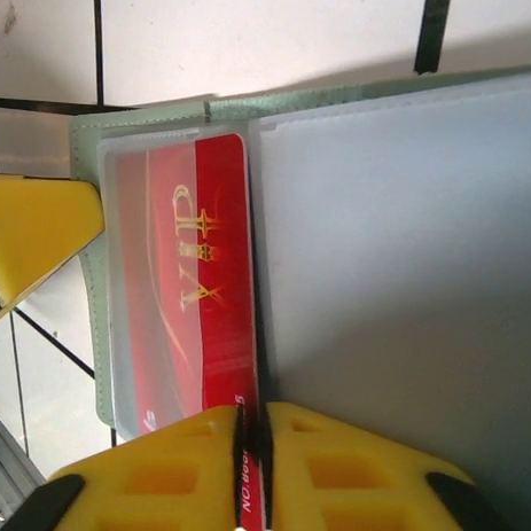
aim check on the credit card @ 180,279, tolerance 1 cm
no
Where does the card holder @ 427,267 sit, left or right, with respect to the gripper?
Easy: right.
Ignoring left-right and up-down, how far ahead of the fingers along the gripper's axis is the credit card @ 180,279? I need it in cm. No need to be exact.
The credit card @ 180,279: 3 cm.
